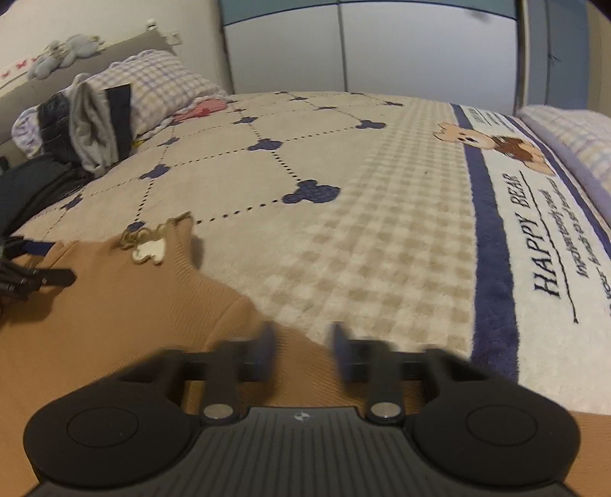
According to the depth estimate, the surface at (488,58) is 82.0 cm from the camera.
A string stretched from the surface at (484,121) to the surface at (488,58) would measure 70.9 cm.
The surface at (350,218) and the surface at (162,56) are 107.2 cm apart.
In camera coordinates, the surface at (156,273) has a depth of 21.0 cm.
